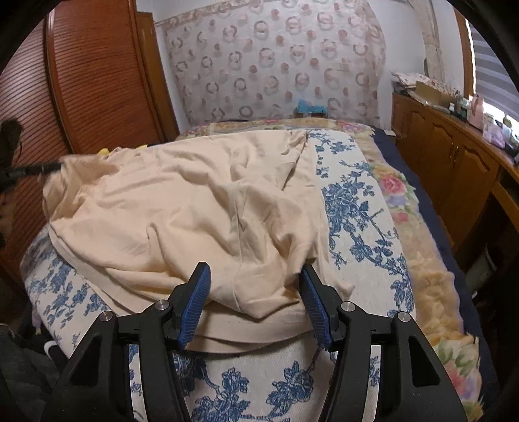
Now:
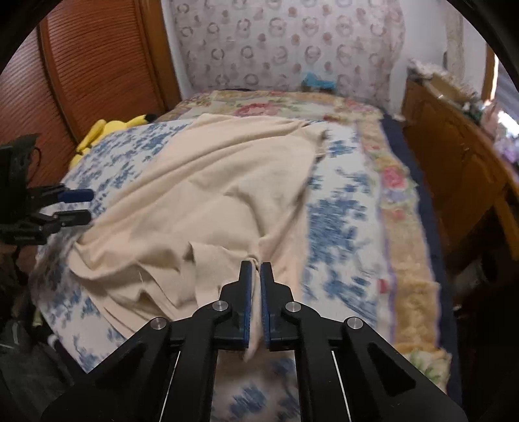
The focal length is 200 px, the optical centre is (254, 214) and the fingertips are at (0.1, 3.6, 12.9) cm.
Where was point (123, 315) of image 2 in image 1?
[133, 303]
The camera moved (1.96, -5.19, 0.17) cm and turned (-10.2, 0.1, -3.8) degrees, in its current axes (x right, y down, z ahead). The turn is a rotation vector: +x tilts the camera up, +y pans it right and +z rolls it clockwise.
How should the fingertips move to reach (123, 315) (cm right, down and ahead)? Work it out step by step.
Match in image 1: (133, 303)
Lens distortion: too large to triangulate
Depth ~ 13.7 cm
Right of the camera ~ -12.0 cm
Down from the camera ~ 9.2 cm
From the fingertips = (right, down, depth) - fingertips = (-12.0, 9.2, 13.7) - (0.1, 3.6, 12.9) = (-12.1, 5.6, 0.8) cm
Between the fingers? no
